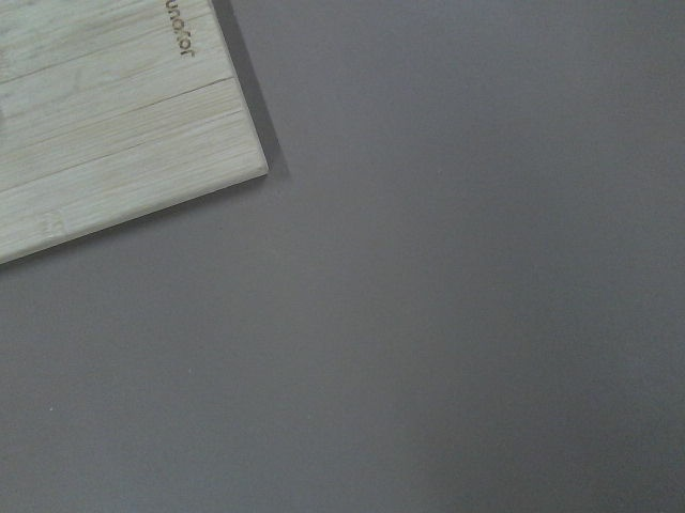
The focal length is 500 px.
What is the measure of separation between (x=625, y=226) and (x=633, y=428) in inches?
5.49

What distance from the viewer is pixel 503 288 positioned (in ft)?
1.119

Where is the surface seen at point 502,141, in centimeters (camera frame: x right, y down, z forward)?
(10.9, -8.1, 34.1)

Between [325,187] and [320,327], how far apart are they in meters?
0.096

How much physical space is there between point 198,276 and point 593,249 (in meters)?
0.271

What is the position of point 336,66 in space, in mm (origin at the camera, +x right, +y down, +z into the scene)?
(-4, -132, 340)

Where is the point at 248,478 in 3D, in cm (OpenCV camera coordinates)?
(-6.4, 15.0, 34.1)

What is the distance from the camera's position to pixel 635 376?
0.341 m

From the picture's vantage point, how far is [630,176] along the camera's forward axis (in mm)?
341

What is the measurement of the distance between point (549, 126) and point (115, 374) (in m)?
0.342

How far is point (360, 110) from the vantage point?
340 millimetres

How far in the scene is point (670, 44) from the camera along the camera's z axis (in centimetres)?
34.1

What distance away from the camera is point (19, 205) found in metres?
0.323

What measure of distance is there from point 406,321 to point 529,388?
0.096 meters

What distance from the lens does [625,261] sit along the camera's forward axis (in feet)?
1.119

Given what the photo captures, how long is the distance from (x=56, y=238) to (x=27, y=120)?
0.262 feet

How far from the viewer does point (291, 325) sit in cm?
34.1

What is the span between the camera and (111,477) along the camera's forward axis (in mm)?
341
